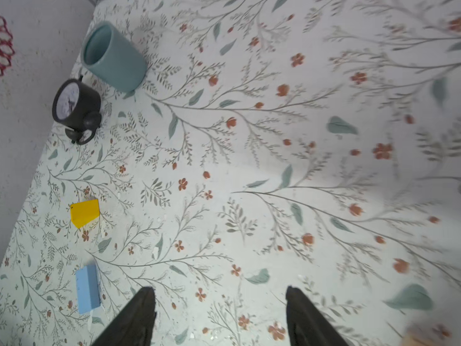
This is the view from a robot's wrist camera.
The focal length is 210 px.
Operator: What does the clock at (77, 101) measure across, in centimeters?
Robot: 8.4 cm
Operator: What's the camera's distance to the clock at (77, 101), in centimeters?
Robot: 38.0 cm
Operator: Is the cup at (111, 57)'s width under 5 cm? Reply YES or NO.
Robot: NO
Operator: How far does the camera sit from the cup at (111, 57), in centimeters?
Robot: 31.6 cm
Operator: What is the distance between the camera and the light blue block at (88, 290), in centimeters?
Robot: 31.6 cm
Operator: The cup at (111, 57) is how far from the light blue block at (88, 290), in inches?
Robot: 13.0 in
